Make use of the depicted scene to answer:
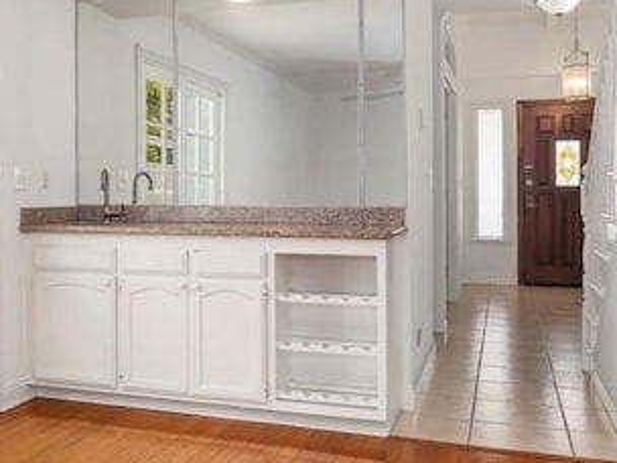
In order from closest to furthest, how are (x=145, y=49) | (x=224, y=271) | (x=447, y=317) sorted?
(x=224, y=271)
(x=145, y=49)
(x=447, y=317)

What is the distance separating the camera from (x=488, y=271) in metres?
8.49

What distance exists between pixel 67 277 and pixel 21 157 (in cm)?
66

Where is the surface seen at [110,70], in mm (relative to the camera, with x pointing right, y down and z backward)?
(-1138, -929, -4091)

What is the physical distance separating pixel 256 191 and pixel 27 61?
1.39 meters

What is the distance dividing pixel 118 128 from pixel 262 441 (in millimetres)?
1915

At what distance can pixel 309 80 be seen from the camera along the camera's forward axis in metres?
3.95

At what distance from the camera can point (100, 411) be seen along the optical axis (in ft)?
11.9

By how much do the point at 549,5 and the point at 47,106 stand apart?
3.68m

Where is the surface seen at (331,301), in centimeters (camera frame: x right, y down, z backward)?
(9, 31, -341)

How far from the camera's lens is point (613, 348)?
12.7 feet

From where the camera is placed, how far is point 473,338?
5597 mm

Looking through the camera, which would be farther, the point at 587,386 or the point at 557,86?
the point at 557,86

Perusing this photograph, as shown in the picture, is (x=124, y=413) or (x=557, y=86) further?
(x=557, y=86)

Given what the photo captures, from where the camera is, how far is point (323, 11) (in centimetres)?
386

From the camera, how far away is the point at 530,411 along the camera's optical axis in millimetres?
3830

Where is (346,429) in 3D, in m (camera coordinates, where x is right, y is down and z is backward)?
(0.15, 0.88, -3.43)

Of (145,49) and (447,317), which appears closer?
(145,49)

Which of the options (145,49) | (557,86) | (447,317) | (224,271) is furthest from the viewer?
(557,86)

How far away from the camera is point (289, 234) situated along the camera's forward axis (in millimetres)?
3301

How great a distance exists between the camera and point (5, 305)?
3.54 metres

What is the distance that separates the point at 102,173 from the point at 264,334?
1443mm

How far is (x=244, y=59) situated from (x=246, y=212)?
2.82 ft
